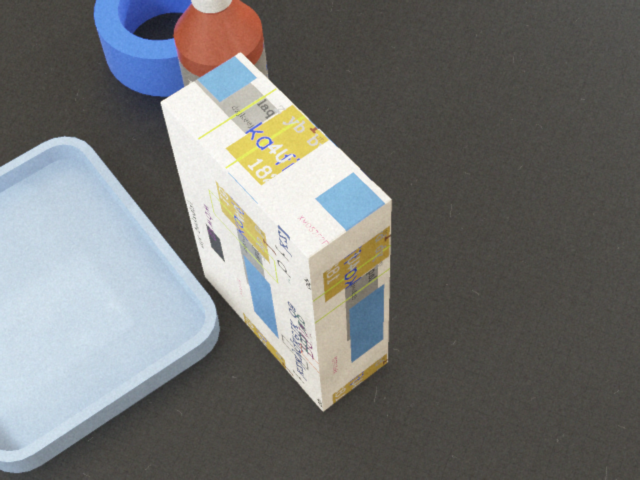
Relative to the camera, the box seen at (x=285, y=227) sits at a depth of 25.1 inches.
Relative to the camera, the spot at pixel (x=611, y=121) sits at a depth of 36.7 inches.
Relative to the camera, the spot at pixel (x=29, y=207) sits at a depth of 35.7 inches.
